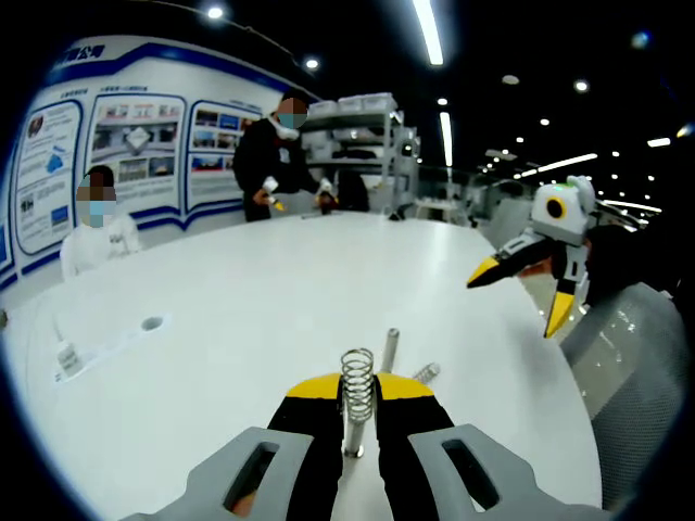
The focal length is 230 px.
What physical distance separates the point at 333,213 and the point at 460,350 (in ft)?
4.92

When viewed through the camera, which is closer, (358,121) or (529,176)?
(358,121)

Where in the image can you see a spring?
(357, 378)

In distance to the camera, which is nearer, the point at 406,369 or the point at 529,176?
the point at 406,369

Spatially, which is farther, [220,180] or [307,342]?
[220,180]

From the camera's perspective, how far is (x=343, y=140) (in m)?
3.74

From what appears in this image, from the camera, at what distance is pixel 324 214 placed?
58.80 inches

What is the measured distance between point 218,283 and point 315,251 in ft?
1.02

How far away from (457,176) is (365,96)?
12.750 feet

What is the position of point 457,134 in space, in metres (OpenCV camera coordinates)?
(2.424, -3.056, 4.296)

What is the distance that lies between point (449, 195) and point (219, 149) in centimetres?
506.9

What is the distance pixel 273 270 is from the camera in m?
0.50

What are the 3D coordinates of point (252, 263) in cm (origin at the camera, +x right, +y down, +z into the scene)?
(-24.9, -0.8, 53.6)

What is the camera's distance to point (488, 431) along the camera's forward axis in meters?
0.14

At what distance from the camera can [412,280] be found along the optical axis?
48.9cm

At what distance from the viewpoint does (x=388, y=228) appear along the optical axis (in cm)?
112.0

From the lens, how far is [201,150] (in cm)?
162.0

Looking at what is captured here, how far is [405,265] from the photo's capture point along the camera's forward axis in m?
0.58
